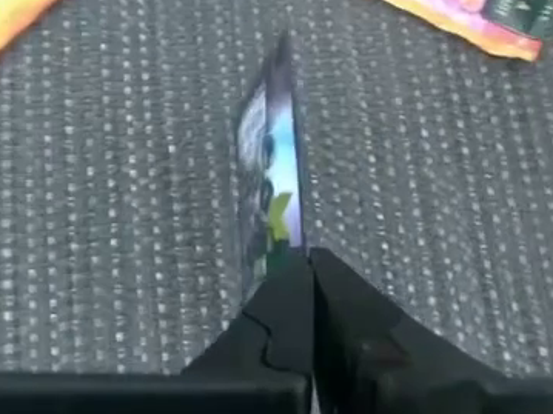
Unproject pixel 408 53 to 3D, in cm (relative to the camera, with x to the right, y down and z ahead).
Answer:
(5.1, -6.0, 19.7)

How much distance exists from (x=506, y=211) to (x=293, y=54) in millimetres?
98

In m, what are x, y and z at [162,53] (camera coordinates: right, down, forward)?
(-0.043, -0.058, 0.187)

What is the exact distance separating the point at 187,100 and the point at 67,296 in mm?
81

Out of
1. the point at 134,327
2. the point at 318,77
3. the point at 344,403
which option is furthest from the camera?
the point at 318,77

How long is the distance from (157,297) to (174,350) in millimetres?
18

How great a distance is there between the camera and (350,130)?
0.618 ft

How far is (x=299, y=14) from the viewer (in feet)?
0.643

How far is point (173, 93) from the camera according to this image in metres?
0.185

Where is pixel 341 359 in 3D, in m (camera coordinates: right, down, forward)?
(0.010, 0.024, 0.079)

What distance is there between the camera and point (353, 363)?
0.073 m

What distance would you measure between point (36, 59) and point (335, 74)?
11.2 centimetres

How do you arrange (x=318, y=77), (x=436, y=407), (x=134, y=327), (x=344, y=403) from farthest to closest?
(x=318, y=77) → (x=134, y=327) → (x=344, y=403) → (x=436, y=407)

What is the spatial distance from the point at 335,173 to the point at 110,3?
10.8cm

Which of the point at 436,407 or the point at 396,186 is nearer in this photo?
the point at 436,407

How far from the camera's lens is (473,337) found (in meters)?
0.177

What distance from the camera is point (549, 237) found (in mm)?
187

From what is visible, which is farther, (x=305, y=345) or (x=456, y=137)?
(x=456, y=137)

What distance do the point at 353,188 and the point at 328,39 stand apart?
6.0 centimetres

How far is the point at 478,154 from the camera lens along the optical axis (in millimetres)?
191

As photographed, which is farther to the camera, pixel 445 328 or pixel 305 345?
pixel 445 328

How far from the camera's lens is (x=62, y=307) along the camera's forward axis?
0.543ft

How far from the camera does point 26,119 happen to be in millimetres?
177
